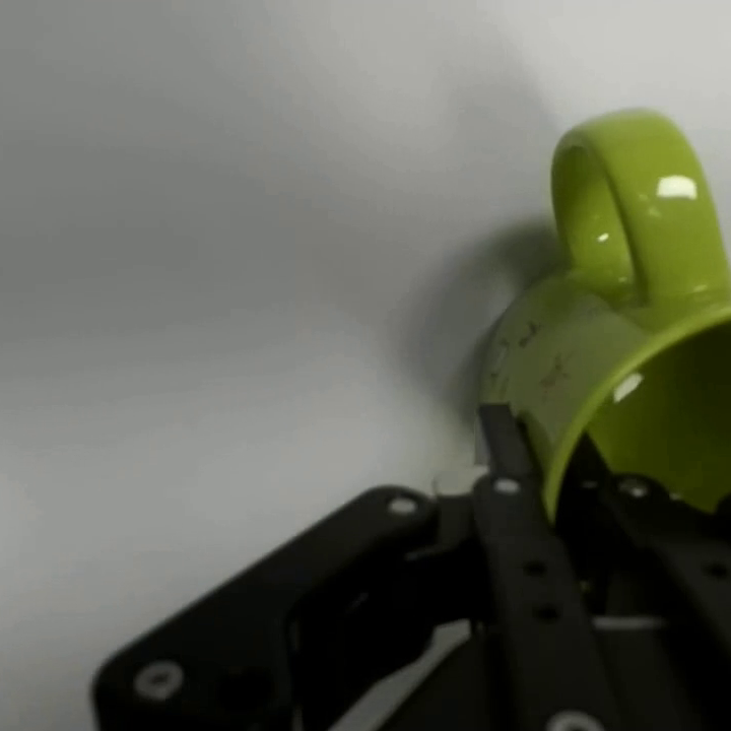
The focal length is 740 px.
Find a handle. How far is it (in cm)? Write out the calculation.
Location: (629, 186)
Edge pixels: (608, 113), (656, 300)
Size in the image = sqrt((656 - 608)**2 + (300 - 113)**2) = 193 px
Real size ~ 4.1 cm
Depth = focal length * real size / size in the image = 740 * 4.1 / 193 = 15.7 cm
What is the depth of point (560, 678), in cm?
7.6
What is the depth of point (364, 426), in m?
0.234
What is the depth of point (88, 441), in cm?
23.2
